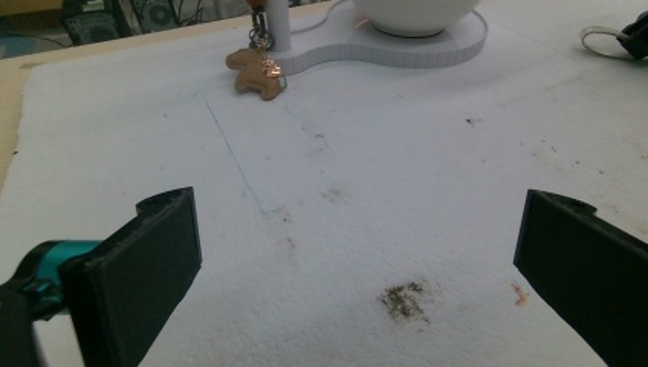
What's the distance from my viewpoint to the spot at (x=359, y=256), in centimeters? Around 17.2 cm.
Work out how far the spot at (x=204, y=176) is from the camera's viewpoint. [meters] It's about 0.209 m away.
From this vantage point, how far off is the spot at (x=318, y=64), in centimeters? 30.8 cm, roughly.
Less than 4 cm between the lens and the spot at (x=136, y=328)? No
